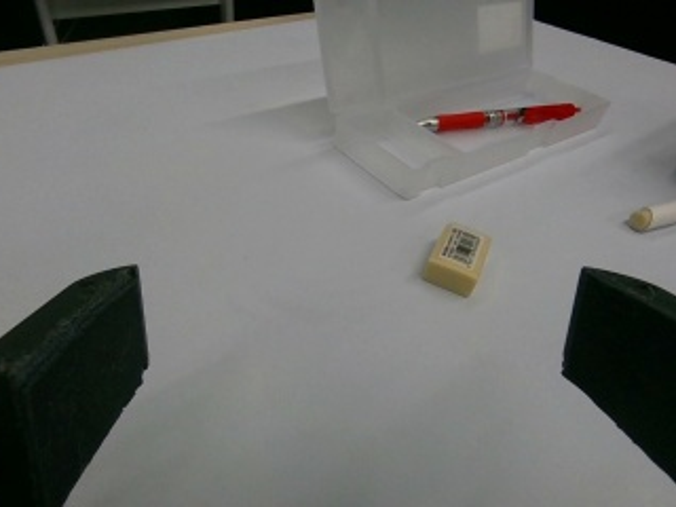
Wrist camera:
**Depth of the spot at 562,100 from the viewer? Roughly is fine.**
38 centimeters

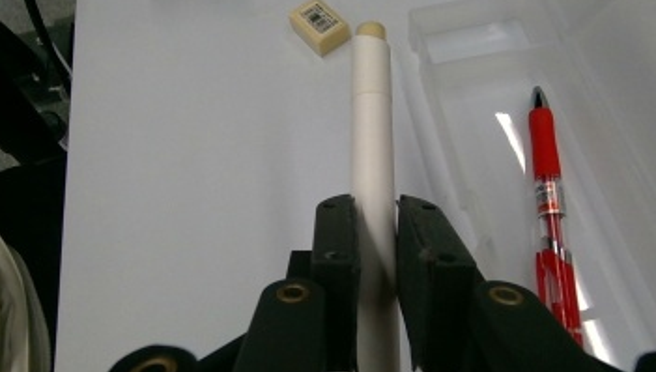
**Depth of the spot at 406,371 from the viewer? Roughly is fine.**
17 centimeters

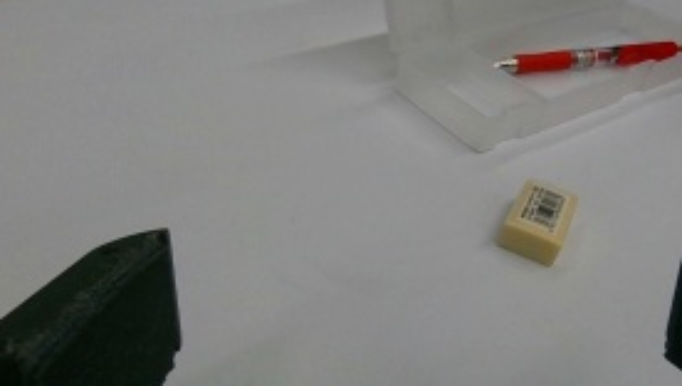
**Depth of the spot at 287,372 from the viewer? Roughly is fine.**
17 centimeters

